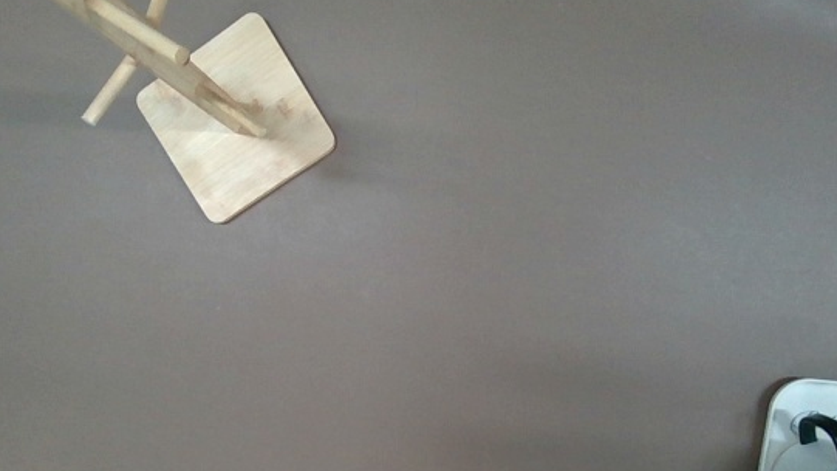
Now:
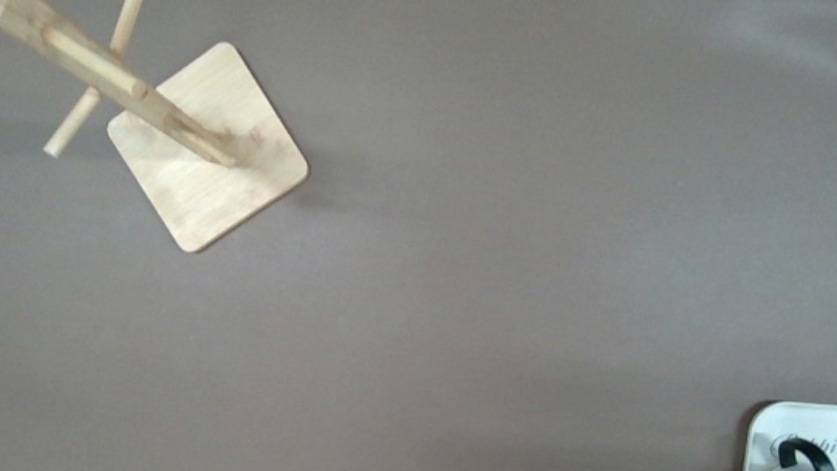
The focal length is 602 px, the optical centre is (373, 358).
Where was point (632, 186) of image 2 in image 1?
[659, 160]
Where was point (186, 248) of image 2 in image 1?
[213, 219]
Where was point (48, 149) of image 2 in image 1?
[86, 117]
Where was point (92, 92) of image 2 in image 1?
[128, 60]
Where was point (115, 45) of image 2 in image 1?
[151, 14]
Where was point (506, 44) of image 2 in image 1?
[535, 14]
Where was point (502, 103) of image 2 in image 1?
[529, 75]
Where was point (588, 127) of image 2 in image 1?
[616, 100]
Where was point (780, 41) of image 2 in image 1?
[818, 10]
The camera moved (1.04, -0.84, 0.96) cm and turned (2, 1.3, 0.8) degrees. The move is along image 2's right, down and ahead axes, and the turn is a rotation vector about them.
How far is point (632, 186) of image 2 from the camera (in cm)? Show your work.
Match in image 1: (659, 160)
Lens distortion: small
Corrected for the turn = (659, 160) rotated by (-2, -1.3, -0.8) degrees = (637, 181)
Shift in x = 637 − 632 = 5 px, too small to triangulate
Depth ≈ 61.1 cm
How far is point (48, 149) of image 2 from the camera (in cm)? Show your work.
Match in image 1: (86, 117)
Lens distortion: small
Corrected for the turn = (86, 117) rotated by (-2, -1.3, -0.8) degrees = (70, 143)
Shift in x = 70 − 48 = 22 px
Pixels from centre = 70 − 373 = -303 px
Depth = (focal length × move right − pixels from centre × move ahead) ÷ shift = (602 × 1.04 − (-303) × 0.96) ÷ 22 = (626.08 − (-290.88)) ÷ 22 = 916.96 ÷ 22 = 41.7 cm
